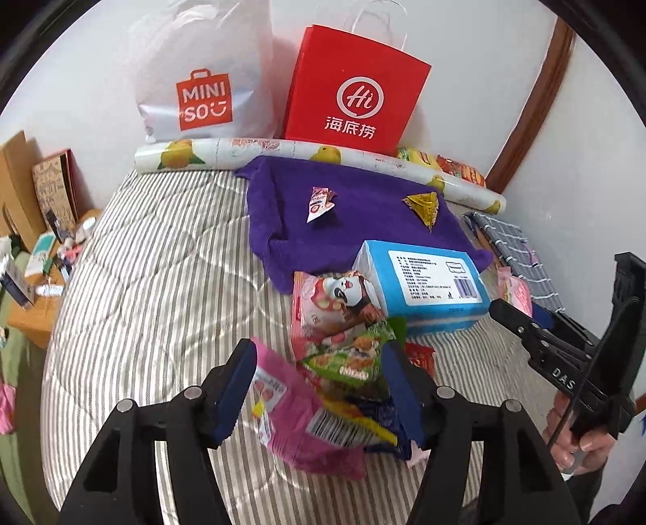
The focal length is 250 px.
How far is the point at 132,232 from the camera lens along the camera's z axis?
9.85 inches

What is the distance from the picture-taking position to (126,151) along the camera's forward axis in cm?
39.4

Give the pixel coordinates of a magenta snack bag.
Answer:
(299, 420)

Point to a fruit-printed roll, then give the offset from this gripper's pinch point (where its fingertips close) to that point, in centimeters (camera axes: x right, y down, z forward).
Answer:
(283,150), offset (-5.7, -24.3, 22.4)

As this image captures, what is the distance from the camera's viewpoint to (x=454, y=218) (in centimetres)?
39.3

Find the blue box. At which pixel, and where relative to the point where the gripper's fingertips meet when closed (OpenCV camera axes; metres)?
(424, 283), offset (0.103, -0.032, 0.098)

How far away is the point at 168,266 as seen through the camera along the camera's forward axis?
0.784ft

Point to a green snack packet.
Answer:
(351,360)

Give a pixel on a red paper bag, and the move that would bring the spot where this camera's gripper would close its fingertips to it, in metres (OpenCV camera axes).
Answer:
[355,93], offset (0.064, -0.357, 0.205)

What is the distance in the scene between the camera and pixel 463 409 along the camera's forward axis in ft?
0.204

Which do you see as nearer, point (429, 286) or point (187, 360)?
point (187, 360)

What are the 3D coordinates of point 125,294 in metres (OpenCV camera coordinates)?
(-0.203, 0.014, 0.203)

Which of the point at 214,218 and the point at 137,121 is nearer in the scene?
the point at 214,218

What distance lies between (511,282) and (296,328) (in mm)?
201

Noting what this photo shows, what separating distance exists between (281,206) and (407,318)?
223mm

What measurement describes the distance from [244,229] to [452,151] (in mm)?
639

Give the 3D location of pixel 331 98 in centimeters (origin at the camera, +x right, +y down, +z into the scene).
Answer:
(2.2, -31.2, 34.3)

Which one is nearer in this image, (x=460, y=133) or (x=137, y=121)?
(x=137, y=121)

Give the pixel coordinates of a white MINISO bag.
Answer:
(202, 81)

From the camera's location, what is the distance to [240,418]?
0.556 ft

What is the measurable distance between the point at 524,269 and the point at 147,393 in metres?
0.645

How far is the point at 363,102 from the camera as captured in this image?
351 millimetres

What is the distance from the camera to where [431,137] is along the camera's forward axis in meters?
0.538
